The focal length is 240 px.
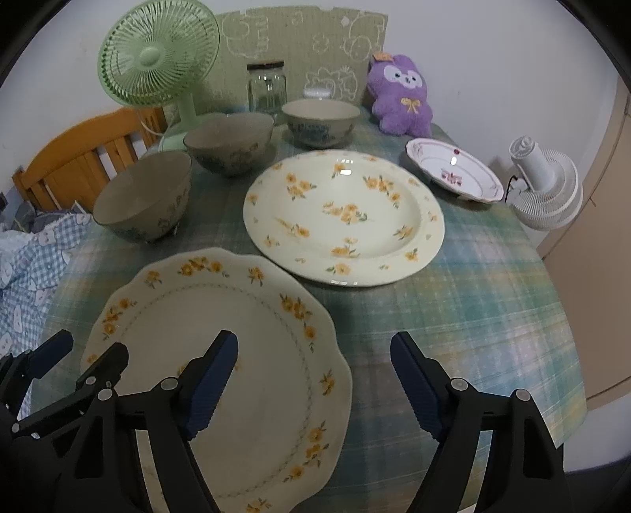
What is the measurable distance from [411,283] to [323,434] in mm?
154

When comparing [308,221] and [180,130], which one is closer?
[308,221]

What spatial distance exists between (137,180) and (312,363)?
0.926 feet

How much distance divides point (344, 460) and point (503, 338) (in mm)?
186

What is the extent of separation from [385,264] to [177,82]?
15.93 inches

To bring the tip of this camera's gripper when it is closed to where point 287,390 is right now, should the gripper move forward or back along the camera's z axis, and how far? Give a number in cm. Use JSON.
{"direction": "forward", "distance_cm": 1.9}

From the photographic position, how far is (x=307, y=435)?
0.124 metres

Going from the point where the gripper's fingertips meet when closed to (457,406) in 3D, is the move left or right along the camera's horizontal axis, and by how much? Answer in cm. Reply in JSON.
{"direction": "right", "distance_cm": 4.6}

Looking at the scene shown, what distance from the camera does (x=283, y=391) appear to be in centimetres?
14.8

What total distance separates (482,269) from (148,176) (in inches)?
16.08

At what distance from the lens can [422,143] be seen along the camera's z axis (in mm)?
345

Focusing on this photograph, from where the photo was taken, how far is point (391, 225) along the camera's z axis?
245 millimetres

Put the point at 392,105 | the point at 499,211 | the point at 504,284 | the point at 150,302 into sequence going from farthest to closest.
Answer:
the point at 392,105 > the point at 499,211 > the point at 504,284 > the point at 150,302

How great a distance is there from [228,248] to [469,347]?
0.821ft

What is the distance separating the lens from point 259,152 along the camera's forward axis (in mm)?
276

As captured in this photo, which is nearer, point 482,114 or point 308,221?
point 308,221

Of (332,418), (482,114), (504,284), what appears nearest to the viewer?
(332,418)

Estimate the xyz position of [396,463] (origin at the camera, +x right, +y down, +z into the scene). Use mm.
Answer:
(60, 139, 126)

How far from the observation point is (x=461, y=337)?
0.603ft

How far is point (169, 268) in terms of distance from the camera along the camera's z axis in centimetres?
18.2

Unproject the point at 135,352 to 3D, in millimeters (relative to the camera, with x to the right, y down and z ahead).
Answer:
(-147, 69, 153)

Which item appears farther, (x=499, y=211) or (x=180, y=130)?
(x=180, y=130)

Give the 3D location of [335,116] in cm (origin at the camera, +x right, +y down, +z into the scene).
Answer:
(3.7, -26.0, 35.1)

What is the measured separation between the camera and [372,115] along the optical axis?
47.7 cm

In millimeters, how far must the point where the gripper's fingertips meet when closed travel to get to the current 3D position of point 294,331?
41

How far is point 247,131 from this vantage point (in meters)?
0.307

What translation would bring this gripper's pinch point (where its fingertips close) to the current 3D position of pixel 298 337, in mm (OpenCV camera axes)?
(-11, 10, 34)
